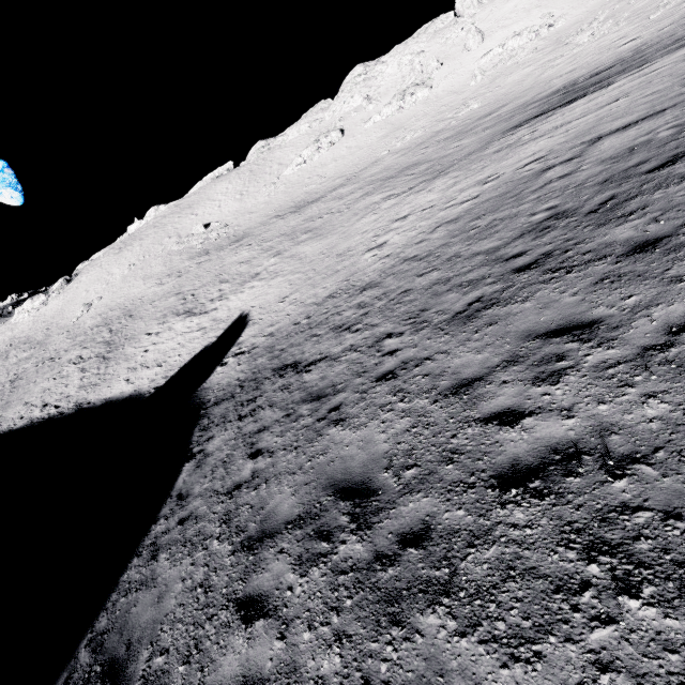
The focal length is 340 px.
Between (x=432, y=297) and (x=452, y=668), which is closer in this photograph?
(x=452, y=668)

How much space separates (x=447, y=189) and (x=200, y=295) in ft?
84.4

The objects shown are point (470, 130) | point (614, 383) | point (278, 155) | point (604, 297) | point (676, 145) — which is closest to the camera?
point (614, 383)

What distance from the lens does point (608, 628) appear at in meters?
2.42

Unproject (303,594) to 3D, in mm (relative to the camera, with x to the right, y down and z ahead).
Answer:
(-469, 3024, 4109)

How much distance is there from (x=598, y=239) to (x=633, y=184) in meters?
2.62

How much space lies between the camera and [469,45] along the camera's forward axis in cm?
5231

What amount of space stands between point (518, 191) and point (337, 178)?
42.7 meters

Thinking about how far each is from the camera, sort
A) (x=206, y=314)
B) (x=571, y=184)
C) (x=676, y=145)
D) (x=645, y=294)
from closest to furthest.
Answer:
1. (x=645, y=294)
2. (x=676, y=145)
3. (x=571, y=184)
4. (x=206, y=314)

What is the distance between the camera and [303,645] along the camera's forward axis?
11.7 ft

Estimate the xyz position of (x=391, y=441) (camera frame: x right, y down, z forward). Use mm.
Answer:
(811, 1650, 5707)

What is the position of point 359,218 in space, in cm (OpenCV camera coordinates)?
(138, -1031, 2858)

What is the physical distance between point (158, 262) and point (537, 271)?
193ft

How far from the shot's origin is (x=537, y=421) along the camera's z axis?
4.34m

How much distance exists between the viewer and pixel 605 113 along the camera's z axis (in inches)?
591

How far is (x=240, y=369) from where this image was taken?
1741cm

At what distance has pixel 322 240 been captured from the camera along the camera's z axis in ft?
97.8

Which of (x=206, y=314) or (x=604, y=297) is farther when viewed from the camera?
(x=206, y=314)

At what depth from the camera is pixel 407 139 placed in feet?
156

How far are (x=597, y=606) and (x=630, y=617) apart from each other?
195 mm

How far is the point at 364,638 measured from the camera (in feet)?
10.8

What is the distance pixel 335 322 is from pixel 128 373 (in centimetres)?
2178

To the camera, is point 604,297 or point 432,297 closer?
point 604,297
